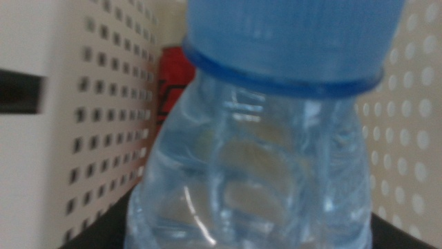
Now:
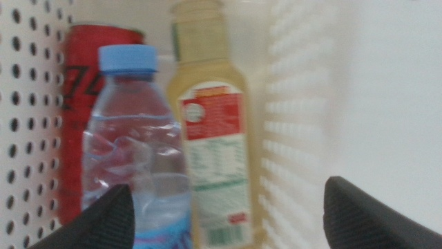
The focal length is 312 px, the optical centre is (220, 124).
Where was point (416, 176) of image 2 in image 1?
out of view
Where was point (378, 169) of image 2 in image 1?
out of view
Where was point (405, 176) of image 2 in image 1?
out of view
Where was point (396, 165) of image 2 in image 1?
out of view
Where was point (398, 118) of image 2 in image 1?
out of view
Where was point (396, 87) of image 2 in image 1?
out of view
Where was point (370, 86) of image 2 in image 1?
out of view
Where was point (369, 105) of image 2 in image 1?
out of view
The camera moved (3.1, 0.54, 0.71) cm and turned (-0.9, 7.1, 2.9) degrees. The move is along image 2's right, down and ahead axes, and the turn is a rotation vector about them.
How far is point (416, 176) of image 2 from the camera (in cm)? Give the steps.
Match in image 1: out of view, so can't triangulate
Depth by eye ≈ 28.8 cm
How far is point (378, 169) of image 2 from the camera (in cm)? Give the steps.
Match in image 1: out of view, so can't triangulate
Depth by eye ≈ 28.7 cm
